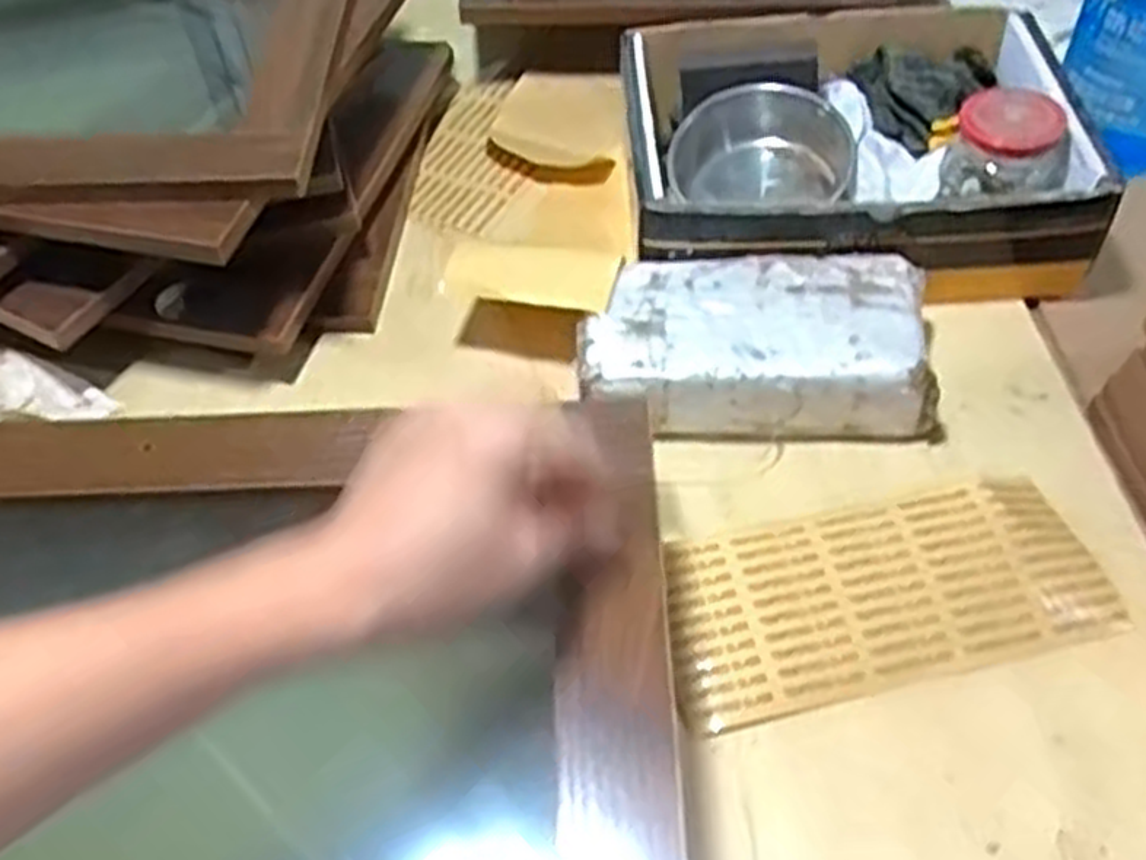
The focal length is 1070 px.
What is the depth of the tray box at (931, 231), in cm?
75.0
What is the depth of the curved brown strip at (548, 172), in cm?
83.9
